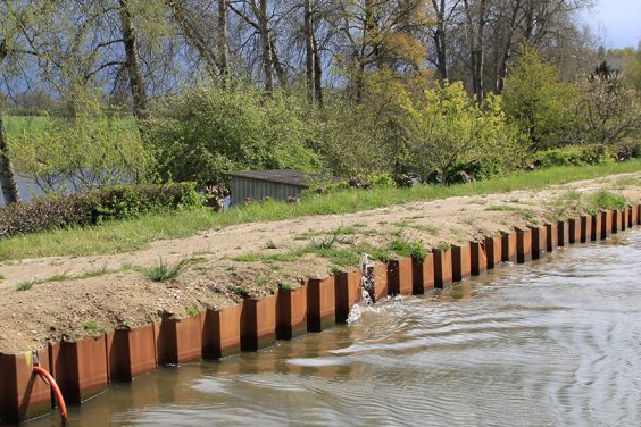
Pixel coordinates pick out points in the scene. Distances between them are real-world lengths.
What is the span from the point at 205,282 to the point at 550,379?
3.06 m

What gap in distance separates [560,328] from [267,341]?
2996 mm

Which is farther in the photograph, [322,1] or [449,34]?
[449,34]

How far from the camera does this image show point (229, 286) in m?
8.56

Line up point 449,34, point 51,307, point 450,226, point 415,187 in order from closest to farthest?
point 51,307
point 450,226
point 415,187
point 449,34

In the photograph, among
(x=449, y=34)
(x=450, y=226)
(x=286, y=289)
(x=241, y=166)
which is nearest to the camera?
(x=286, y=289)

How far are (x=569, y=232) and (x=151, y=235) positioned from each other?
716 centimetres

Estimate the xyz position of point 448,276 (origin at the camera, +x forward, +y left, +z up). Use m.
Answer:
(11.69, -1.55, -0.77)

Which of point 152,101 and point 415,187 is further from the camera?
point 152,101

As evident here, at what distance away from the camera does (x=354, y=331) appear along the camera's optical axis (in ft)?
30.4

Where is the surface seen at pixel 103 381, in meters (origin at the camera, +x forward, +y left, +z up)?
(7.08, 1.65, -1.28)

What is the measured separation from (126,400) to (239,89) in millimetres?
16335

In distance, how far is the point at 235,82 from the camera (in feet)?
78.4

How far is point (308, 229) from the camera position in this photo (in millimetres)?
11933

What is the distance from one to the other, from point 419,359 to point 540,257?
6.43 m

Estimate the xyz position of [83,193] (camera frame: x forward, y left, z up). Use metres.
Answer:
(15.00, 3.82, 0.32)

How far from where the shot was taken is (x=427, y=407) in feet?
22.9

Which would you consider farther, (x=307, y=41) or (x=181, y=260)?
(x=307, y=41)

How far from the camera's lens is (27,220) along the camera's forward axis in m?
13.5

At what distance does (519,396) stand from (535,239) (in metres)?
7.16

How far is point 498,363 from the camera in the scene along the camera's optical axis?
821 centimetres

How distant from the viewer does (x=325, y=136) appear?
24.0 m

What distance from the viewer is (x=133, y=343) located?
24.1 feet
